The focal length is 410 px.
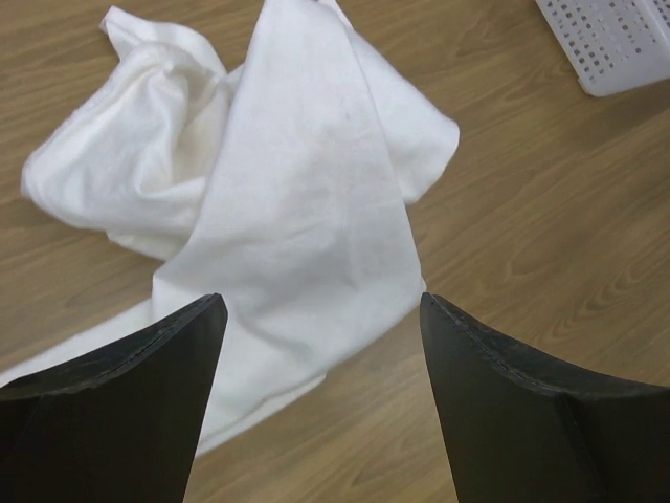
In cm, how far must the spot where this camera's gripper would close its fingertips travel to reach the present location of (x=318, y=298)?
11.9

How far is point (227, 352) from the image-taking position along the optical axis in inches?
10.19

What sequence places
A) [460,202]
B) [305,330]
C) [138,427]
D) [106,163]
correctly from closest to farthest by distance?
[138,427], [106,163], [305,330], [460,202]

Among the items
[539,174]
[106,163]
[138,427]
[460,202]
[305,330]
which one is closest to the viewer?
[138,427]

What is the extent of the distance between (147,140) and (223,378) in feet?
0.48

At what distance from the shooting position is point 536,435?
6.4 cm

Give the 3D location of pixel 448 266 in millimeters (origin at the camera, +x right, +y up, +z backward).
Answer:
(94, -8, -349)

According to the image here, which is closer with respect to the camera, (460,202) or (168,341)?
(168,341)

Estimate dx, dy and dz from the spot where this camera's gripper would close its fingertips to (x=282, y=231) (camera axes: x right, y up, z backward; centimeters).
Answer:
(-2.5, 3.1, -7.4)

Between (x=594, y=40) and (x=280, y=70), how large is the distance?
1.083 feet

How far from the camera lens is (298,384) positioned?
0.27 m

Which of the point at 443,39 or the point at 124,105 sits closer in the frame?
the point at 124,105

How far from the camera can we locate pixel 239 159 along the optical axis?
207 mm

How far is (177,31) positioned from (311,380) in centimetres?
27.4

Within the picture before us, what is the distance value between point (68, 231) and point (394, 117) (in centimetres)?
23.0

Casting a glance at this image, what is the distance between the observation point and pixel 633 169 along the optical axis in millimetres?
420

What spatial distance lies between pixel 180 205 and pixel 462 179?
0.25 meters

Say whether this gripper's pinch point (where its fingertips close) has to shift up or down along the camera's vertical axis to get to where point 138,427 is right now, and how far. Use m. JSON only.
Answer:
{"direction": "down", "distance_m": 0.020}

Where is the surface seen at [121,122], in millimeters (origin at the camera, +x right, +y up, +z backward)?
(-120, 75, -226)

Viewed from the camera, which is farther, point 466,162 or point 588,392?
point 466,162

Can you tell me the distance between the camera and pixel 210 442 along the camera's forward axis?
10.90 inches

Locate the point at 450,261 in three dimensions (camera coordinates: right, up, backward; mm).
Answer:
(96, -3, -350)

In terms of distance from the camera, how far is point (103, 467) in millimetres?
73

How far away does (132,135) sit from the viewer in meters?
0.22

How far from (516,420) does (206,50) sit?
0.32 meters

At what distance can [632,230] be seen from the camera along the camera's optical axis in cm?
40.8

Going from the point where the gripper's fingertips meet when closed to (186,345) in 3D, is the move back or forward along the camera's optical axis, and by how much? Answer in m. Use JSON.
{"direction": "back", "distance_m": 0.037}
